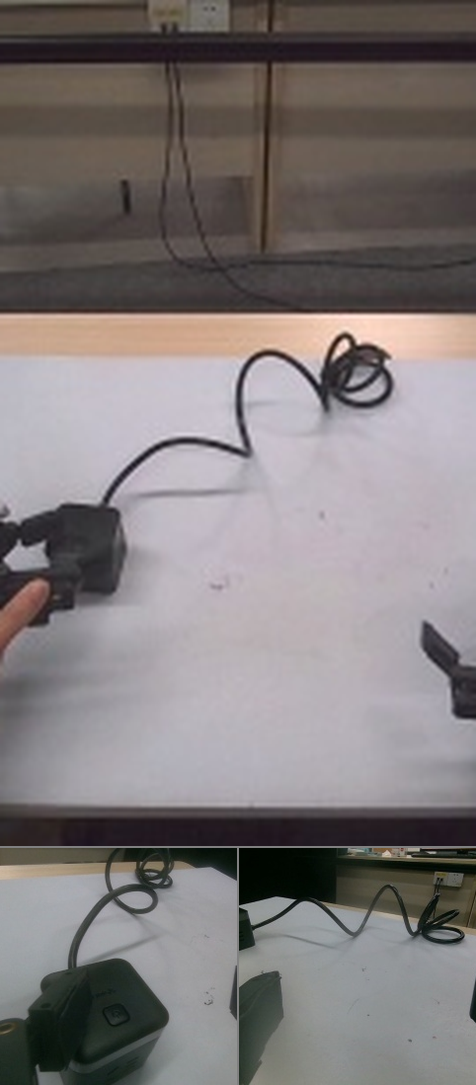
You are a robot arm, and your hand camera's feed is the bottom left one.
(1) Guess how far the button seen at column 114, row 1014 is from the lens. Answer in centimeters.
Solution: 11.4 cm
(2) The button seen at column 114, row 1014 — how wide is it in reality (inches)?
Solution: 0.4 in
